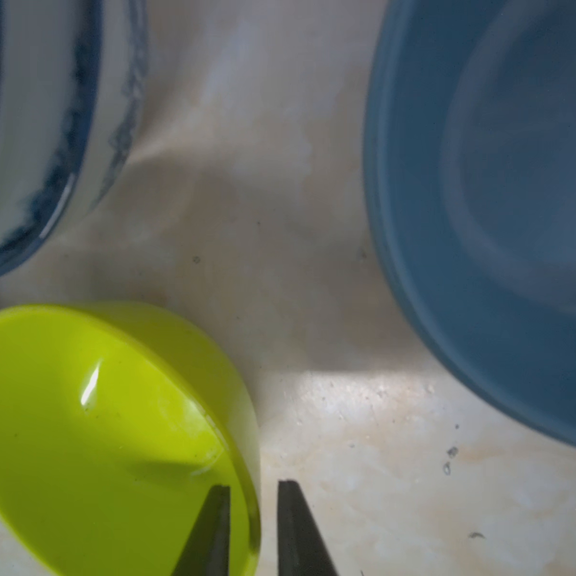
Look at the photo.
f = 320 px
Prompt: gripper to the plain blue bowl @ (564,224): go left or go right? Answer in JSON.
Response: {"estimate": "right"}

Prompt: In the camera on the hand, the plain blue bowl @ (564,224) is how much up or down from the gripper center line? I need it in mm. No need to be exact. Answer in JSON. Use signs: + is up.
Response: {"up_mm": 67}

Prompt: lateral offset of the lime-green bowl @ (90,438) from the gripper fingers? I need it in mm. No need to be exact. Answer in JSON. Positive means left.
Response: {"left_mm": 72}

